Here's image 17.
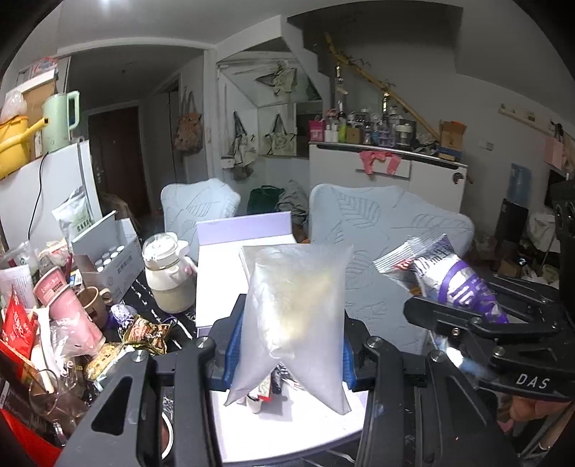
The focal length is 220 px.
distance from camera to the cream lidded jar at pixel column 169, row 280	37.5 cm
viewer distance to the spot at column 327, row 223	59.0 cm
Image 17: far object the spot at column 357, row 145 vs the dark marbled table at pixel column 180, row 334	The spot at column 357, row 145
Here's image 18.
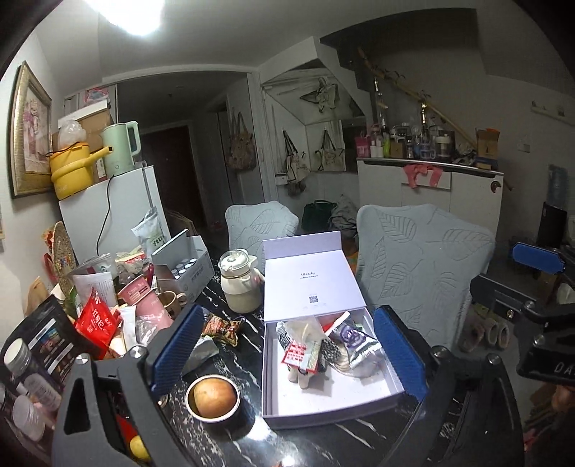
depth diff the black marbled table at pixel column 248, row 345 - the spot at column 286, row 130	-157.3 cm
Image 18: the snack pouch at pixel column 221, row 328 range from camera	46.9 cm
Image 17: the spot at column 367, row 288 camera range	54.5 cm
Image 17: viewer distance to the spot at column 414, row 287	13.4 cm
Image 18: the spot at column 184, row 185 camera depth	351.5 cm
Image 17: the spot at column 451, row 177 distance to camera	106.5 cm
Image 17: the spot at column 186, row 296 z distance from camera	41.3 cm
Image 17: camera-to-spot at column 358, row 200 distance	56.9 cm
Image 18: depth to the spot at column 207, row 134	304.8 cm
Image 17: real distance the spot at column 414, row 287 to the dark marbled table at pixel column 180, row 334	40.9 cm
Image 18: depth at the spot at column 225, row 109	261.0 cm
